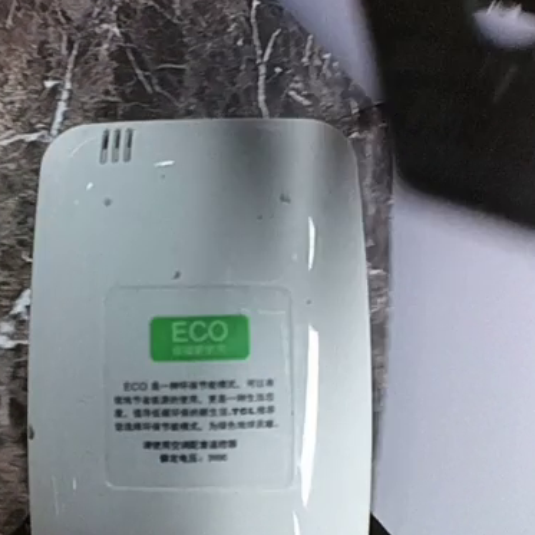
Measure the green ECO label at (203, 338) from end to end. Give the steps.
Physical size: about 1.4 cm
Edges: (151, 338), (248, 338)
Size in pixels = 248 - 151 = 97 px
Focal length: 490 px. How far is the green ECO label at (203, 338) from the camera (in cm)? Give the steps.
Depth = focal length * physical size / size in pixels = 490 * 1.4 / 97 = 7.1 cm
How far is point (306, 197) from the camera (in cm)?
7.5
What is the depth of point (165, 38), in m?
0.406
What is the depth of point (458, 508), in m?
0.512
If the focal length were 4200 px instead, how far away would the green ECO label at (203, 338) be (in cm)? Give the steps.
Depth = focal length * physical size / size in pixels = 4200 * 1.4 / 97 = 60.6 cm
